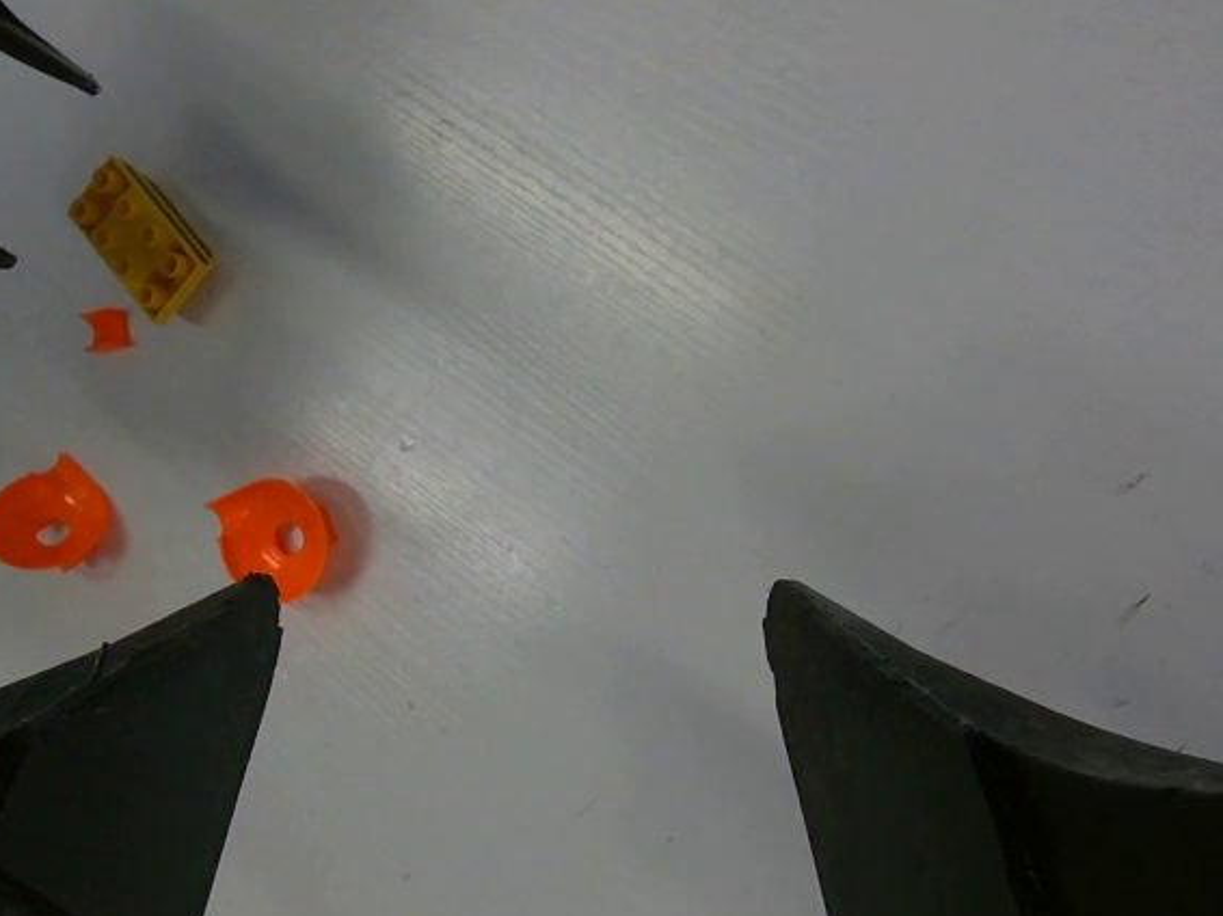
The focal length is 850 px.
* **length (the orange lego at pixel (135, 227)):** 2.4 inches.
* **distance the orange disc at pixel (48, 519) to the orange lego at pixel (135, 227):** 5.2 inches.
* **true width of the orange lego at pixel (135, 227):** 1.3 inches.
